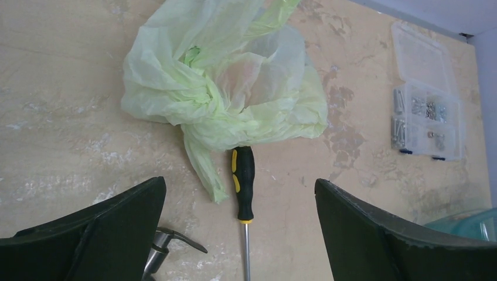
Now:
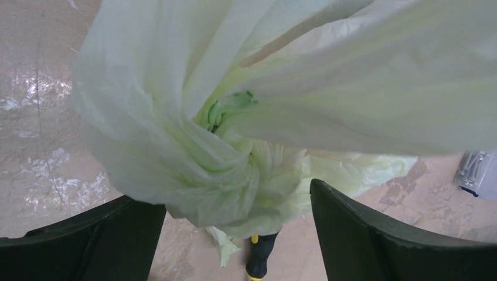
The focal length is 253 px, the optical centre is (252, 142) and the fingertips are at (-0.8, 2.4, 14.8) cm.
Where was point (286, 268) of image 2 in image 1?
[273, 223]
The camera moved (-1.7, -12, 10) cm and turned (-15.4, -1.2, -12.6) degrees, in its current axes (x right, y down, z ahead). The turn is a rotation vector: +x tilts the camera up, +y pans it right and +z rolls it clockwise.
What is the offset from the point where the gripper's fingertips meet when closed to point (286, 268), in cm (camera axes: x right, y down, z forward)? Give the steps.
In image 1: (273, 223)
Lens distortion: small
Corrected for the turn = (273, 223) rotated by (15.4, 1.2, 12.6) degrees = (267, 156)
Disparity in y = 156 - 268 = -112 px
Pixels from centre = 156 - 142 = 14 px
Depth = (focal length * move down - pixels from centre * move ahead) / disparity = (253 * (-12) - 14 * 10) / (-112) = (-3036 - 140) / (-112) = -3176 / (-112) = 28.4 cm
Right of the camera: about 3.9 cm
Down from the camera: about 14.3 cm
Offset = (right, down, depth) - fingertips = (3.9, 14.3, 28.4) - (-0.8, 2.4, 14.8) = (4.7, 11.9, 13.6) cm
Between the fingers? no
